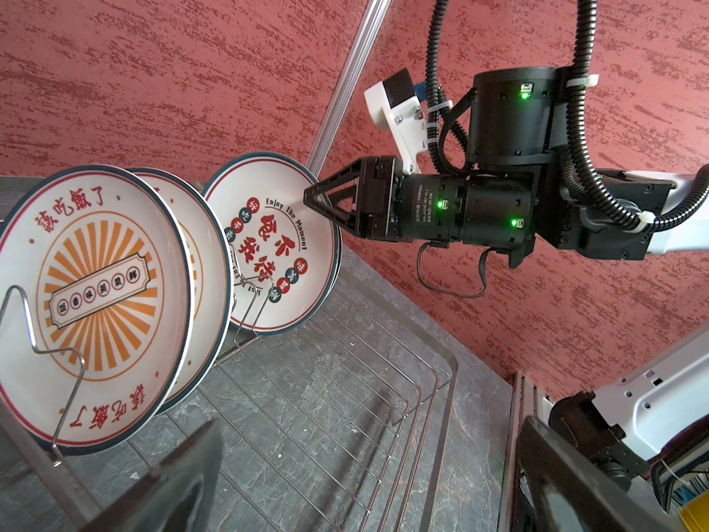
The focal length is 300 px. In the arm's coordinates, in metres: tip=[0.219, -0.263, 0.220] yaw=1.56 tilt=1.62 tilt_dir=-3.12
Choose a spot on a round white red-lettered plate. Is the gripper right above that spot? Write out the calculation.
Round white red-lettered plate: pixel (88, 244)
Going straight down, the gripper lands: below the image
Offset right in the image ≈ -0.185 m
Offset up in the image ≈ 0.141 m
Image right, in the arm's axes = (cos(yaw), sin(yaw)) = (cos(1.56), sin(1.56)) = (0.011, 1.000)
Image up, in the arm's axes = (-sin(yaw), cos(yaw)) = (-1.000, 0.011)
Move = offset right × image right + offset up × image up = -0.185 × (0.011, 1.000) + 0.141 × (-1.000, 0.011) = (-0.143, -0.183) m
Target = tip + move = (0.219, -0.263) + (-0.143, -0.183) = (0.076, -0.446) m
Length of the move = √((-0.143)² + (-0.183)²) = 0.232 m
Lined up (within 0.02 m)? 0.232 ≥ 0.02, so no
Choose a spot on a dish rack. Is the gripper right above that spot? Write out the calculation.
Dish rack: pixel (331, 397)
Going straight down, the gripper lands: below the image
Offset right in the image ≈ 0.055 m
Offset up in the image ≈ 0.213 m
Image right, in the arm's axes = (cos(yaw), sin(yaw)) = (cos(1.56), sin(1.56)) = (0.011, 1.000)
Image up, in the arm's axes = (-sin(yaw), cos(yaw)) = (-1.000, 0.011)
Move = offset right × image right + offset up × image up = 0.055 × (0.011, 1.000) + 0.213 × (-1.000, 0.011) = (-0.212, 0.057) m
Target = tip + move = (0.219, -0.263) + (-0.212, 0.057) = (0.007, -0.206) m
Length of the move = √((-0.212)² + 0.057²) = 0.220 m
Lined up (within 0.02 m)? 0.220 ≥ 0.02, so no
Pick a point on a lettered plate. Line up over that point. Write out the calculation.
Lettered plate: pixel (201, 228)
Going straight down, the gripper lands: below the image
Offset right in the image ≈ -0.120 m
Offset up in the image ≈ 0.153 m
Image right, in the arm's axes = (cos(yaw), sin(yaw)) = (cos(1.56), sin(1.56)) = (0.011, 1.000)
Image up, in the arm's axes = (-sin(yaw), cos(yaw)) = (-1.000, 0.011)
Move = offset right × image right + offset up × image up = -0.120 × (0.011, 1.000) + 0.153 × (-1.000, 0.011) = (-0.154, -0.118) m
Target = tip + move = (0.219, -0.263) + (-0.154, -0.118) = (0.065, -0.381) m
Length of the move = √((-0.154)² + (-0.118)²) = 0.194 m
Lined up before moving (within 0.02 m)? 0.194 ≥ 0.02, so no
